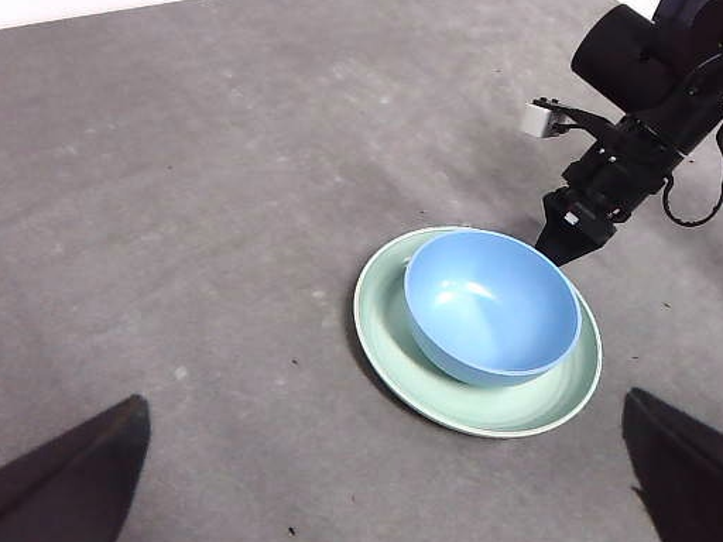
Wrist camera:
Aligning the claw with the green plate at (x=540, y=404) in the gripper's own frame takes 11 cm to the right and 21 cm down.
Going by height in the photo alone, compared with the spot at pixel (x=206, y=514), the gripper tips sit higher.
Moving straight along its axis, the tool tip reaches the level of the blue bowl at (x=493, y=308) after 38 cm.
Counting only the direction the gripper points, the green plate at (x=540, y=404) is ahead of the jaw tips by 31 cm.
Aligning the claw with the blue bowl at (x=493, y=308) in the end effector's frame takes 9 cm to the right and 16 cm down.
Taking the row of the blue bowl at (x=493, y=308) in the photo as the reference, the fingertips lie below it.
